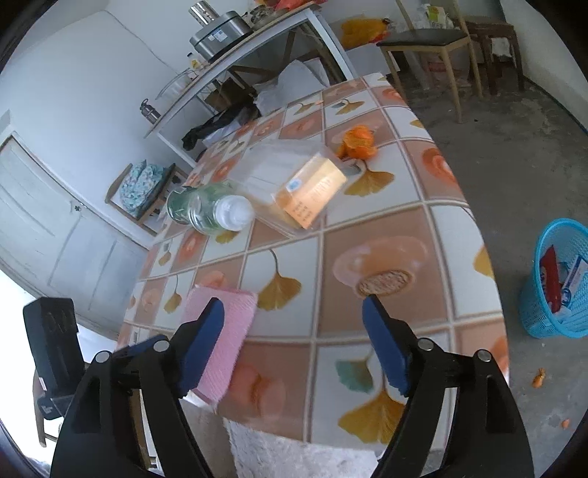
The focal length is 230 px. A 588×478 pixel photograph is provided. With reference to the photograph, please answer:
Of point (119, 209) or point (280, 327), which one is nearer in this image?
point (280, 327)

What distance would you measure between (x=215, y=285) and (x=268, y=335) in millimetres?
111

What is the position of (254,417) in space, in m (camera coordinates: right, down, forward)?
(-0.029, 0.139, 0.139)

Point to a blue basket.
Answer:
[559,279]

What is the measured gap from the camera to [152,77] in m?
1.554

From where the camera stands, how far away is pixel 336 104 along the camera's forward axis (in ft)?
1.164

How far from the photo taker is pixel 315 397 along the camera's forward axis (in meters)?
0.128

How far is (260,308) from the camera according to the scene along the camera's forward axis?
20.1cm

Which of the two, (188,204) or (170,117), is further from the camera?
(170,117)

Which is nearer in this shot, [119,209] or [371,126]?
[371,126]

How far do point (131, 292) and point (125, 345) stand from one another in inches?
63.25

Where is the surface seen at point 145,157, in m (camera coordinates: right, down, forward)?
(-1.234, -0.721, 1.541)

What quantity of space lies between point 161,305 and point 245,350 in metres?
0.218

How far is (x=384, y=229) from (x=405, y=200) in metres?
0.034

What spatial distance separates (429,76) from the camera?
35.23 inches

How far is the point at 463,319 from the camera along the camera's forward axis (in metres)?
0.103

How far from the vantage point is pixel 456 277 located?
0.393 feet

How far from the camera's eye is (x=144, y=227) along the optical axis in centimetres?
142.4
